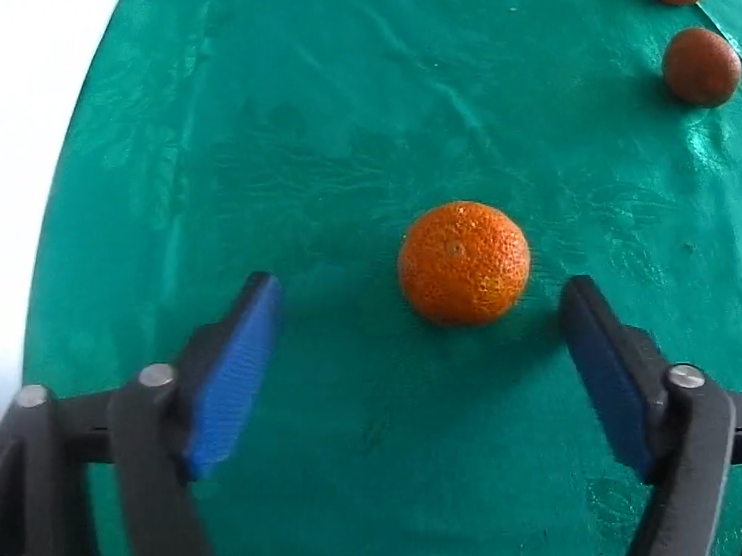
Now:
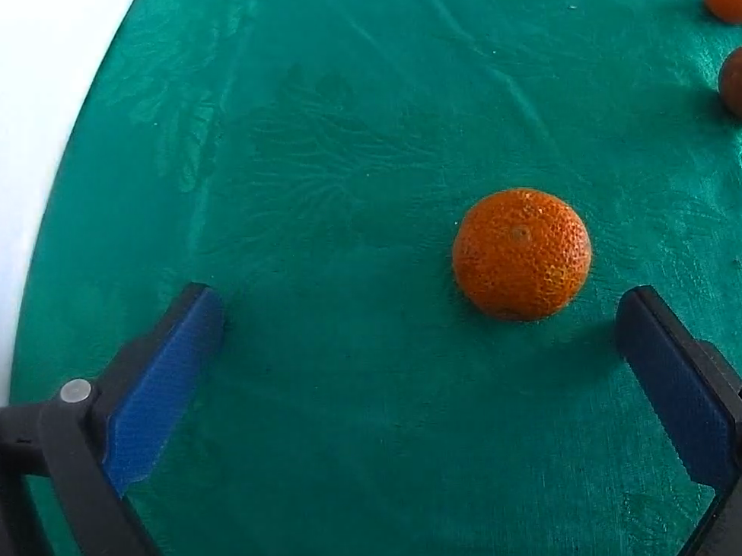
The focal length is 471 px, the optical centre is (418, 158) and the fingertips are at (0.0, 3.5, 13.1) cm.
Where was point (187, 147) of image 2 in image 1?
[157, 188]
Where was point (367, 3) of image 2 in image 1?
[313, 29]
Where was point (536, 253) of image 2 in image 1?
[469, 266]
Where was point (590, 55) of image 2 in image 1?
[531, 56]
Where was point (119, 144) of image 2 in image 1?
[95, 192]
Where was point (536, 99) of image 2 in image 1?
[478, 107]
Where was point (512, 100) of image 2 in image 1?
[454, 111]
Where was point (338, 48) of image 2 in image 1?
[288, 77]
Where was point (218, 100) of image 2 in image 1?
[181, 140]
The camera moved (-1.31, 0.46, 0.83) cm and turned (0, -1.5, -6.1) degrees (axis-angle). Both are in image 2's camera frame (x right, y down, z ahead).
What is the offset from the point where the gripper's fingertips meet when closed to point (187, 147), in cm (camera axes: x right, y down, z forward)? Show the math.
Same point in image 1: (157, 188)
Lens distortion: too large to triangulate
Depth ≈ 14.5 cm
Right of the camera ≈ -7.8 cm
Down from the camera ≈ -0.4 cm
Offset = (right, down, depth) - fingertips = (-7.8, -0.4, 14.5) - (0.0, 3.5, 13.1) = (-7.8, -3.9, 1.4) cm
Would closing now pinch that exact spot? no
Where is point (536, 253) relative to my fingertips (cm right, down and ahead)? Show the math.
Same point in image 1: (469, 266)
Lens distortion: small
With the camera's turn undone = (469, 266) rotated by (0, 1.5, 6.1) degrees = (470, 272)
Disparity in x = 470 - 536 = -66 px
Pixels from centre = 470 - 418 = 52 px
Depth = (focal length * move right - pixels from centre * move ahead) / disparity = (471 * (-1.31) - 52 * 0.83) / (-66) = (-617.01 - 43.16) / (-66) = -660.17 / (-66) = 10.0 cm
Right of the camera = (x - centre x) * depth / focal length = (536 - 418) * 10.0 / 471 = 2.5 cm
Down from the camera = (y - centre y) * depth / focal length = (253 - 158) * 10.0 / 471 = 2.0 cm
Offset = (right, down, depth) - fingertips = (2.5, 2.0, 10.0) - (0.0, 3.5, 13.1) = (2.5, -1.5, -3.1) cm
Would closing now pinch that exact spot? no
